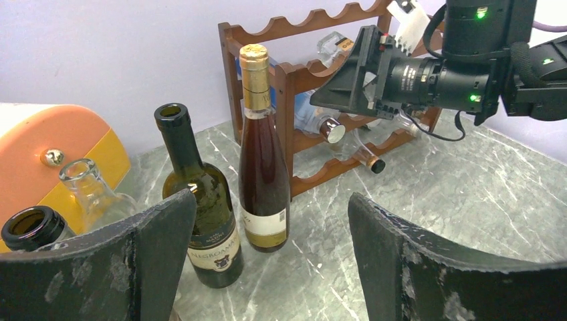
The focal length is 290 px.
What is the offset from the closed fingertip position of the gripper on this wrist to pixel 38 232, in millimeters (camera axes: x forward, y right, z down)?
(15, -134, 23)

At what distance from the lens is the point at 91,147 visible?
40.1 cm

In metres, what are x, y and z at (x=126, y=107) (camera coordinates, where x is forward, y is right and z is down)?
(0.596, -0.326, -0.114)

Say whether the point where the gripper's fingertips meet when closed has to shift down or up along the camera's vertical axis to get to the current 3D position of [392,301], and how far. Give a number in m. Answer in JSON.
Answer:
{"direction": "down", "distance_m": 0.025}

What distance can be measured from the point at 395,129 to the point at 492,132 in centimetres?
26.1

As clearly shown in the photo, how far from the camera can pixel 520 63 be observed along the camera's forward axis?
0.268 meters

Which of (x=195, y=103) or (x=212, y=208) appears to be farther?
(x=195, y=103)

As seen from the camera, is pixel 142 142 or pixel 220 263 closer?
pixel 220 263

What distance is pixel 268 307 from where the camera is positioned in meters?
0.411

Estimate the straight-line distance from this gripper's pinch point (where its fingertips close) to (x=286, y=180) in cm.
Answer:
24.5

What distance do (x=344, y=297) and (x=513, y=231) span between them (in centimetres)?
33.2

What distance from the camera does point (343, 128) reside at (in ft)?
1.426

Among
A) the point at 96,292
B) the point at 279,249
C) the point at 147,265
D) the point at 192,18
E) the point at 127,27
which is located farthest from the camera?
the point at 192,18

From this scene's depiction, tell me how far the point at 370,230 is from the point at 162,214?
0.259 ft

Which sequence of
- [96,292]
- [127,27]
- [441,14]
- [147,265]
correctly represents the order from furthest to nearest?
[127,27], [441,14], [147,265], [96,292]

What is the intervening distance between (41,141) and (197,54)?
1.219ft

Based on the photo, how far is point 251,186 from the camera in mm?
375

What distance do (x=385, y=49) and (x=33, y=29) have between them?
0.534m

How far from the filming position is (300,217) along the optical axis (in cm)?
52.7

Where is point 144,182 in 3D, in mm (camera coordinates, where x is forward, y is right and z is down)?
(593, -285, 42)

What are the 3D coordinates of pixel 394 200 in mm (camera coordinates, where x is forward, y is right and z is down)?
(553, 215, 74)

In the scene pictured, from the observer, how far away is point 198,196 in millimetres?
305

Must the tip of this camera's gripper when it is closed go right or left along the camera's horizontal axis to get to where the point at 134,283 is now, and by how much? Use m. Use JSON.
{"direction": "left", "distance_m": 0.040}

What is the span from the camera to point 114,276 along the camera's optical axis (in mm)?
78

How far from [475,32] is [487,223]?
1.269ft

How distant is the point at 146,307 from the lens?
0.096m

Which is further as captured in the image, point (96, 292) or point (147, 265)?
point (147, 265)
